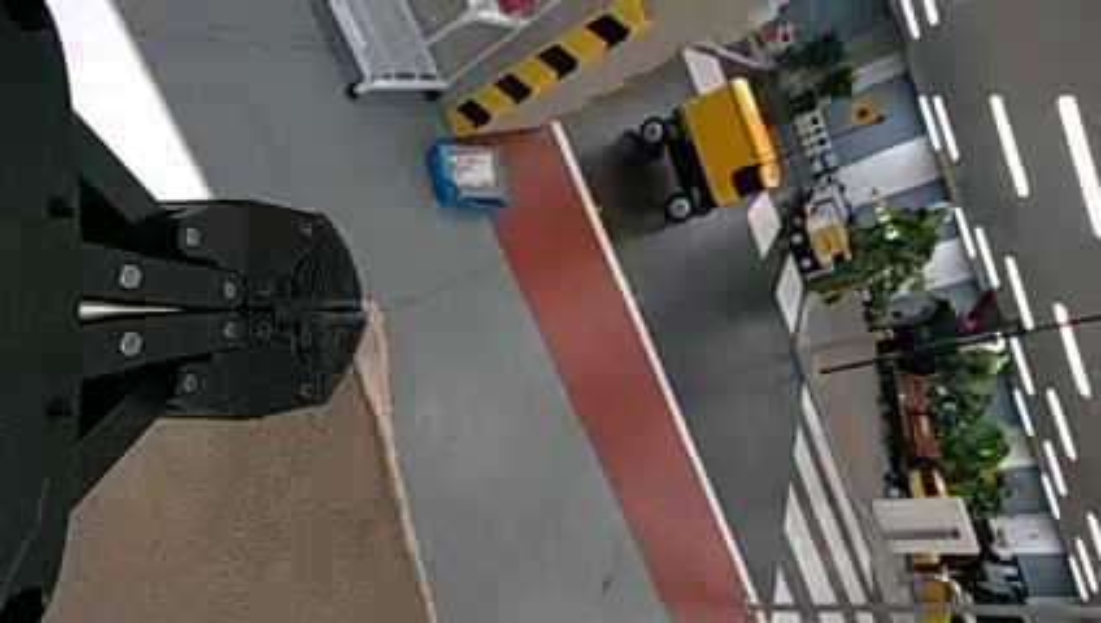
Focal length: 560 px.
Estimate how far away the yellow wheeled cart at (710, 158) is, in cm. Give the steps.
True size ≈ 72.0 cm
Endpoints: (688, 100), (729, 204)
Size in the image = √((729 − 688)² + (204 − 100)²) = 112 px
Depth = focal length × true size ÷ size in the image = 560 × 72.0 ÷ 112 = 360.0 cm
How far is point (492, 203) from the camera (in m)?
2.02
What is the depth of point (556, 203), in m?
2.63
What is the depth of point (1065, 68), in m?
4.44
